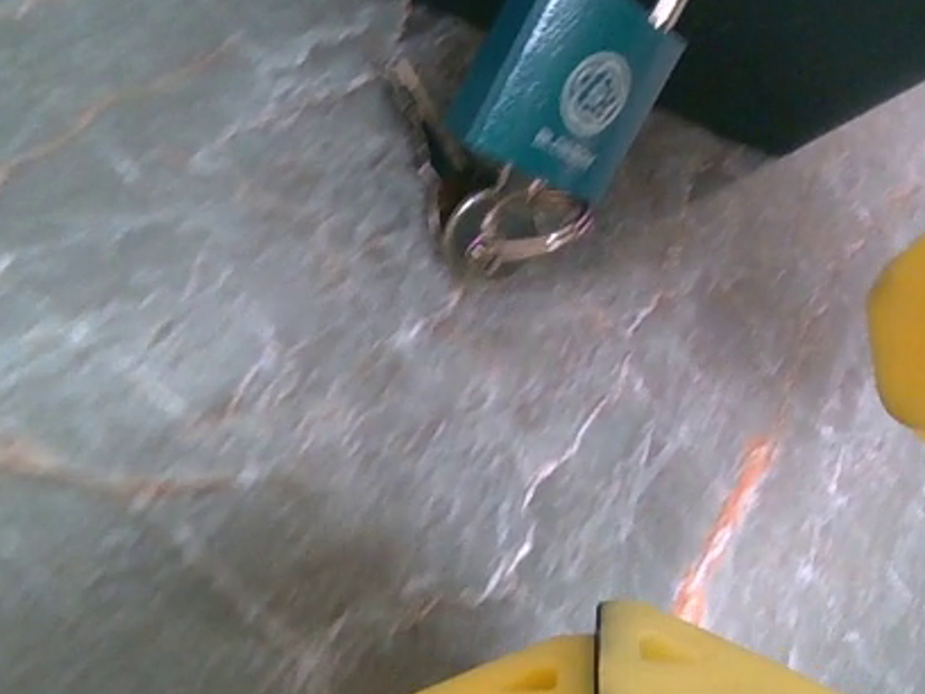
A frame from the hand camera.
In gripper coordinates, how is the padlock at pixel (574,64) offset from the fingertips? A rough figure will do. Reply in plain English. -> Roughly 0 cm to the left, 5 cm up and 4 cm forward.
